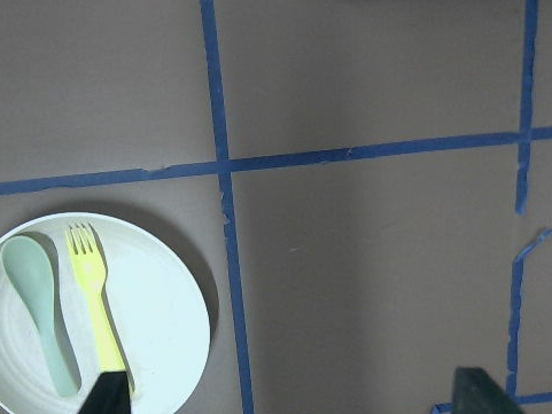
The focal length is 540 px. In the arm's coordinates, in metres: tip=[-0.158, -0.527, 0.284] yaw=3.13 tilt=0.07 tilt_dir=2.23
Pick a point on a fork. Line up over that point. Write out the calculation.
Fork: at (87, 263)
Going straight down, the gripper lands at: (257, 209)
Error right in the image ~ -0.138 m
Error up in the image ~ -0.040 m
Image right, in the arm's axes = (cos(yaw), sin(yaw)) = (cos(3.13), sin(3.13)) = (-1.000, 0.012)
Image up, in the arm's axes = (-sin(yaw), cos(yaw)) = (-0.012, -1.000)
Move = error right * image right + error up * image up = -0.138 * (-1.000, 0.012) + (-0.040) * (-0.012, -1.000) = (0.138, 0.038) m
Goal = tip + move = (-0.158, -0.527) + (0.138, 0.038) = (-0.020, -0.489) m
Distance to move = sqrt(0.138**2 + 0.038**2) = 0.143 m
Lined up already (within 0.02 m)? 0.143 >= 0.02, so no
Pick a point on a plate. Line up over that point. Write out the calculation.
Plate: at (156, 305)
Going straight down, the gripper lands at: (257, 209)
Error right in the image ~ -0.086 m
Error up in the image ~ -0.080 m
Image right, in the arm's axes = (cos(yaw), sin(yaw)) = (cos(3.13), sin(3.13)) = (-1.000, 0.012)
Image up, in the arm's axes = (-sin(yaw), cos(yaw)) = (-0.012, -1.000)
Move = error right * image right + error up * image up = -0.086 * (-1.000, 0.012) + (-0.080) * (-0.012, -1.000) = (0.087, 0.079) m
Goal = tip + move = (-0.158, -0.527) + (0.087, 0.079) = (-0.071, -0.448) m
Distance to move = sqrt(0.087**2 + 0.079**2) = 0.118 m
Lined up already (within 0.02 m)? 0.118 >= 0.02, so no
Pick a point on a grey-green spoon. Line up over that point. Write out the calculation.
Grey-green spoon: at (26, 265)
Going straight down, the gripper lands at: (257, 209)
Error right in the image ~ -0.191 m
Error up in the image ~ -0.043 m
Image right, in the arm's axes = (cos(yaw), sin(yaw)) = (cos(3.13), sin(3.13)) = (-1.000, 0.012)
Image up, in the arm's axes = (-sin(yaw), cos(yaw)) = (-0.012, -1.000)
Move = error right * image right + error up * image up = -0.191 * (-1.000, 0.012) + (-0.043) * (-0.012, -1.000) = (0.192, 0.041) m
Goal = tip + move = (-0.158, -0.527) + (0.192, 0.041) = (0.034, -0.486) m
Distance to move = sqrt(0.192**2 + 0.041**2) = 0.196 m
Lined up already (within 0.02 m)? 0.196 >= 0.02, so no
